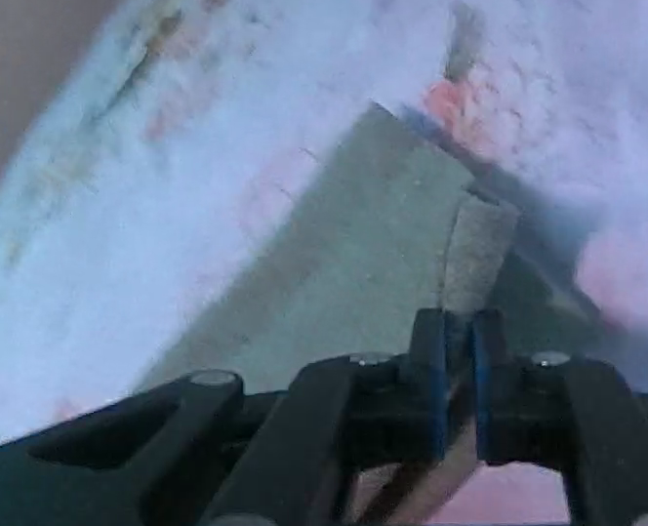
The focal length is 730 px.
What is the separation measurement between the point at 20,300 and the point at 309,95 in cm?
41.2

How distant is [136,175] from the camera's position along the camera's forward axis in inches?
20.89

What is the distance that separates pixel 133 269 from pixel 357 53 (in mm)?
193

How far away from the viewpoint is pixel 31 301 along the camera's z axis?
0.605 meters

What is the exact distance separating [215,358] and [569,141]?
0.544 ft

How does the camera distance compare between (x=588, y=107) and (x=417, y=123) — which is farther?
(x=417, y=123)

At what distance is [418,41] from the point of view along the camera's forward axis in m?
0.306

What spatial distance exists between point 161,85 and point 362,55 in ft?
1.053

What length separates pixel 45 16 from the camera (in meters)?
1.614

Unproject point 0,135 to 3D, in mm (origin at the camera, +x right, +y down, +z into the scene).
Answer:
(-823, -287, 1685)

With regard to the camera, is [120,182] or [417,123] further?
[120,182]

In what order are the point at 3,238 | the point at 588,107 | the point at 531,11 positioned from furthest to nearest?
the point at 3,238 → the point at 531,11 → the point at 588,107

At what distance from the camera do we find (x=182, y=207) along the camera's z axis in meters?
0.423

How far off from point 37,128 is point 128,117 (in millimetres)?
601

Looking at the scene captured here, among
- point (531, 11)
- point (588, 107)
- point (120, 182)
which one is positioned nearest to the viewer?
point (588, 107)

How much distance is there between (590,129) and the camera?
207mm

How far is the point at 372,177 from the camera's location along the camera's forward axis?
0.261 metres

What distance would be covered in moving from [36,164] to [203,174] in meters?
0.643

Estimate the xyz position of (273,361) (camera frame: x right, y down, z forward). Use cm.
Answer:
(-1.9, 3.6, 26.8)

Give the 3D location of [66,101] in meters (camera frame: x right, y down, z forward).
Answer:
(-0.393, -0.226, 1.032)

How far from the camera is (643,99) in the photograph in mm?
195

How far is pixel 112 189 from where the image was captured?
562 mm
